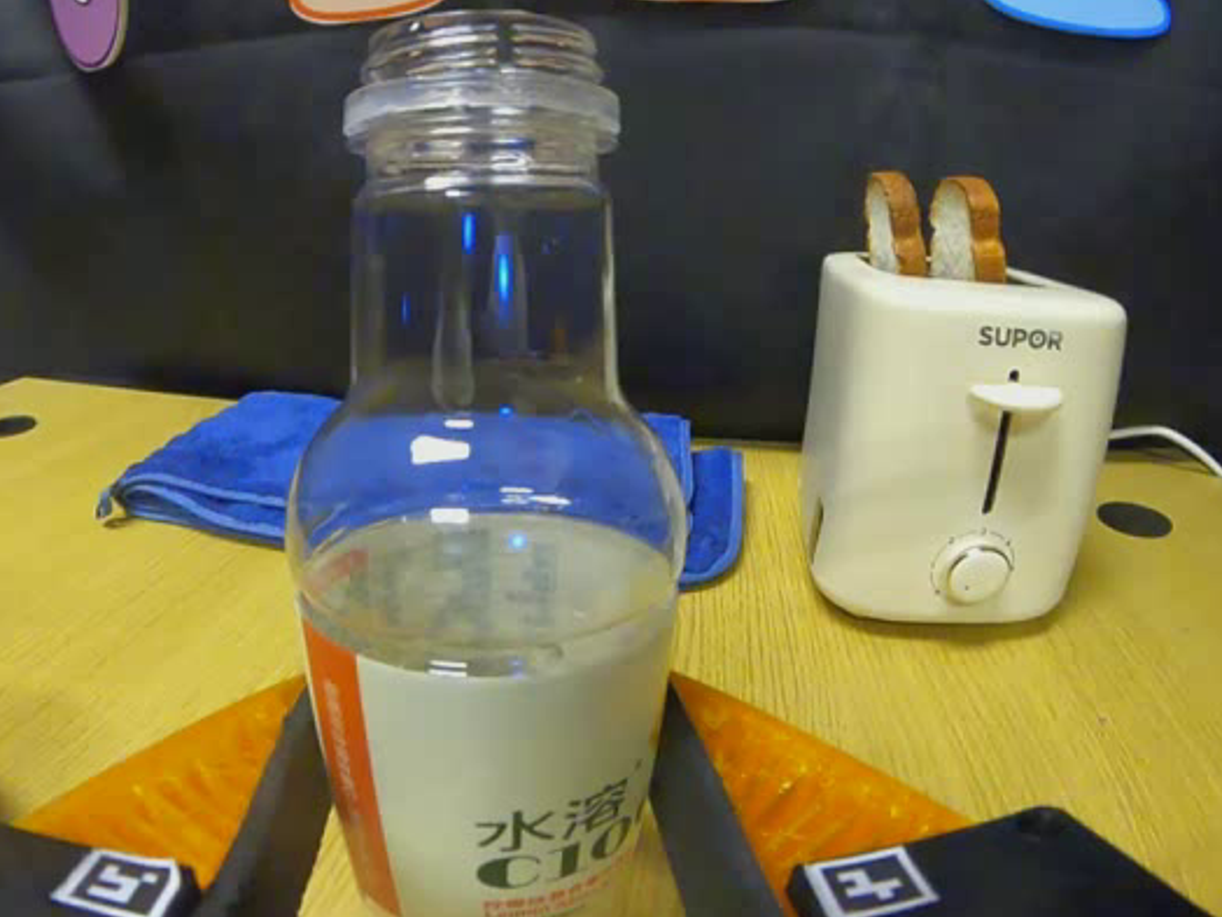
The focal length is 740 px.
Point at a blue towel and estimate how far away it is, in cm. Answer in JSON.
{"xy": [213, 479], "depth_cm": 41.9}
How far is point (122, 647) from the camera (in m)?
0.273
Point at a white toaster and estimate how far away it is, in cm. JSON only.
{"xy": [959, 367], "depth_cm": 24.1}
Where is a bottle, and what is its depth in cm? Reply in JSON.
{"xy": [483, 542], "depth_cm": 8.9}
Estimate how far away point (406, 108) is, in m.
0.092
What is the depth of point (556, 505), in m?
0.092
